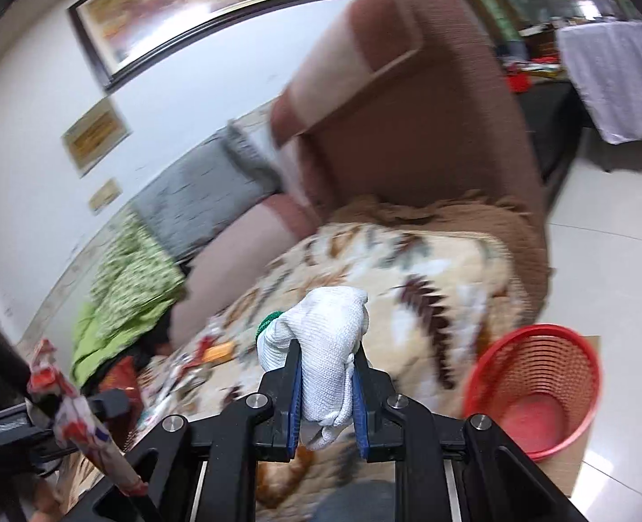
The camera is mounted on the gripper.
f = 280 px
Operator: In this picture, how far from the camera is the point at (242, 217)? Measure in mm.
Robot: approximately 1056 millimetres
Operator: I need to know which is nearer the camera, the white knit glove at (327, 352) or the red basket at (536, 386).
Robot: the white knit glove
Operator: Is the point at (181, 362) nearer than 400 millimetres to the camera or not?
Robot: no
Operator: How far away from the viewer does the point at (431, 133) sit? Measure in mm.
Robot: approximately 506 millimetres
